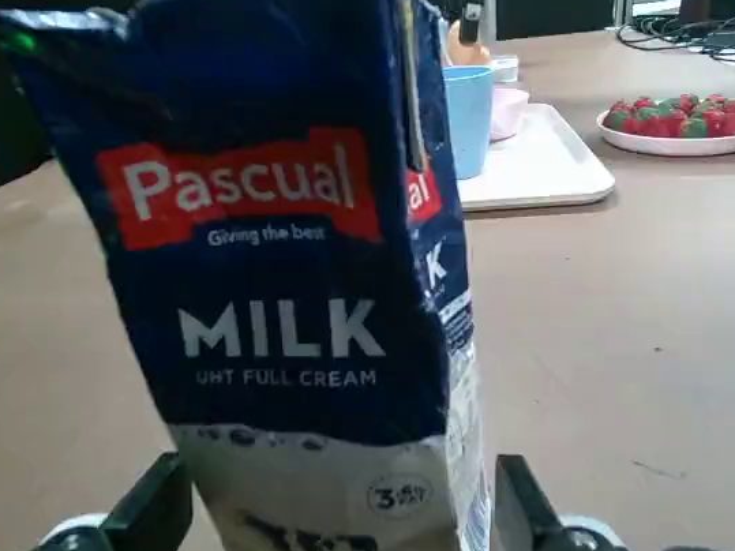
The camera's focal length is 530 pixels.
(1) How do the surface at 120,165 and the surface at 685,188 compare, which is closer to the camera?
Solution: The surface at 120,165
(2) How far from the camera would you say the milk carton located at 308,288 is (inches)? A rough figure will do.
Solution: ~4 inches
(3) As seen in the photo, which lies farther from the camera: the surface at 396,30 or the surface at 531,205?
Solution: The surface at 531,205
(4) what depth is the surface at 599,169 at
(in inches) A rough figure will do.
Solution: ~20 inches
(5) I'm wondering how far the surface at 105,52 is from the milk carton located at 308,288. (in inches) A rough figure will do.
Solution: ~2 inches
